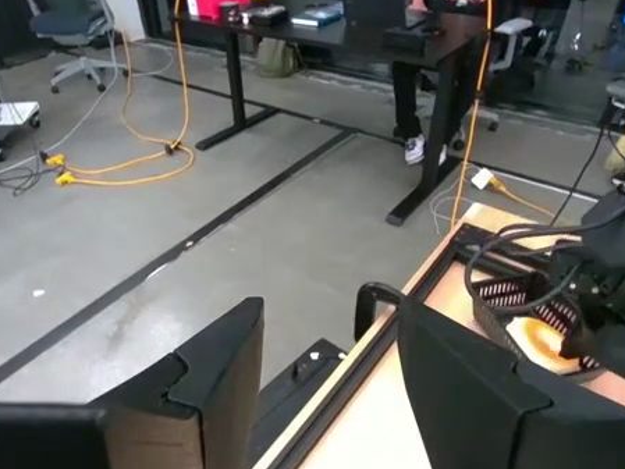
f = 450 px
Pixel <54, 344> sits 1.63m from the camera.
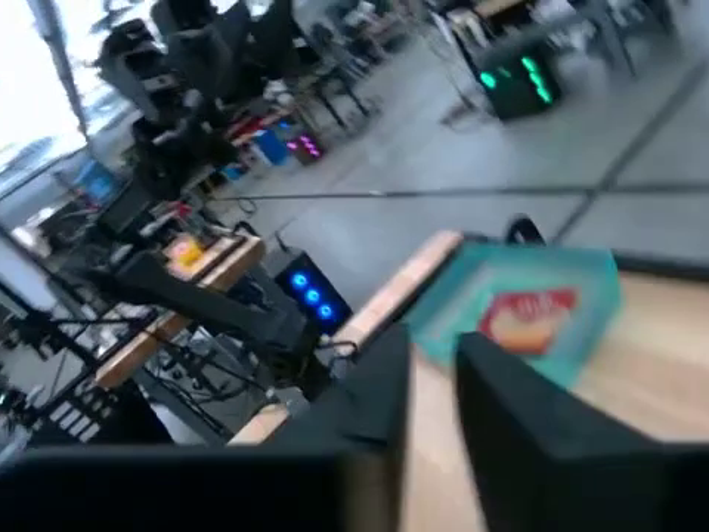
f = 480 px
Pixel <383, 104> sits 6.55m from the camera.
